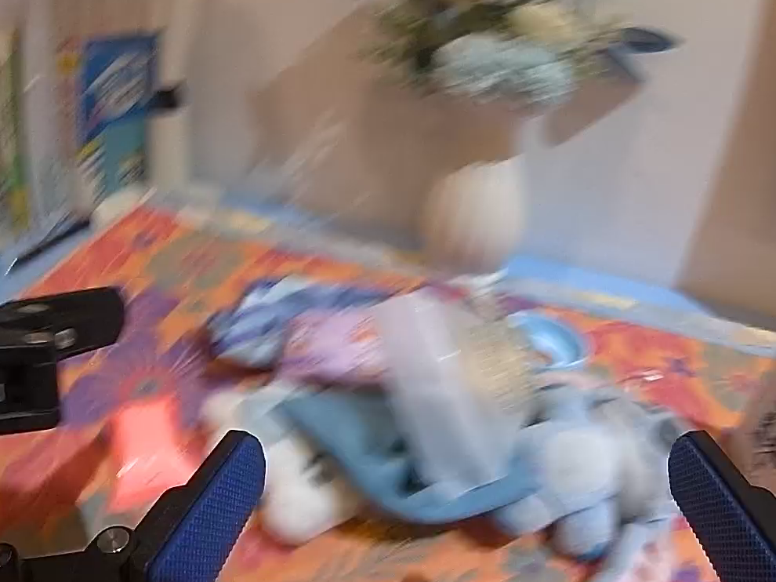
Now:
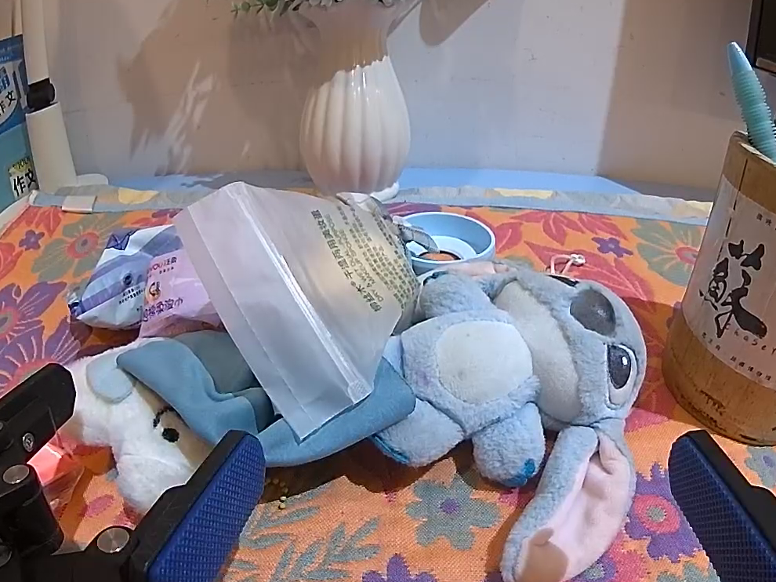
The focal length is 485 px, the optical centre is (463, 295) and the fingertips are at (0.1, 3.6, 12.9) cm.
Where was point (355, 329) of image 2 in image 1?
[494, 428]
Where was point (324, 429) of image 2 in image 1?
[459, 500]
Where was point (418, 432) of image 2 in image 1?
[525, 511]
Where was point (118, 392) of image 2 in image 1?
[272, 435]
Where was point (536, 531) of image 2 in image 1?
out of view
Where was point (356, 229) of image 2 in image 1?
[497, 345]
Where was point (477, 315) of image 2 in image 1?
[579, 427]
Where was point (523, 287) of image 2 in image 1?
[616, 411]
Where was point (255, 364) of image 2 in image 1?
[417, 444]
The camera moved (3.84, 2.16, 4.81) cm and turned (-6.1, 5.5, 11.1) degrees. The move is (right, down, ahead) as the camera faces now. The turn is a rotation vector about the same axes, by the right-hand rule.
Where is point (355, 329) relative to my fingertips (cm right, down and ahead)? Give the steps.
In image 1: (494, 428)
Lens distortion: small
With the camera's turn undone = (494, 428) rotated by (6.1, -5.5, -11.1) degrees = (467, 370)
Disparity in x = 467 - 355 = 112 px
Pixels from centre = 467 - 463 = 4 px
Depth = (focal length * move right - pixels from centre * move ahead) / disparity = (485 * 3.84 - 4 * 4.81) / 112 = (1862.4 - 19.24) / 112 = 1843.16 / 112 = 16.5 cm
Right of the camera = (x - centre x) * depth / focal length = (355 - 463) * 16.5 / 485 = -3.7 cm
Down from the camera = (y - centre y) * depth / focal length = (329 - 295) * 16.5 / 485 = 1.2 cm
From the fingertips = (right, down, depth) - fingertips = (-3.7, 1.2, 16.5) - (0.1, 3.6, 12.9) = (-3.8, -2.4, 3.6) cm
If I closed now, would that point be between the fingertips? no
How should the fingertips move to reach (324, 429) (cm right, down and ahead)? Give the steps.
In image 1: (459, 500)
Lens distortion: too large to triangulate
Depth by eye: about 14.3 cm
Right of the camera: about -4.4 cm
Down from the camera: about 4.2 cm
From the fingertips = (right, down, depth) - fingertips = (-4.4, 4.2, 14.3) - (0.1, 3.6, 12.9) = (-4.5, 0.6, 1.4) cm
If I closed now, would that point be between the fingertips? maybe
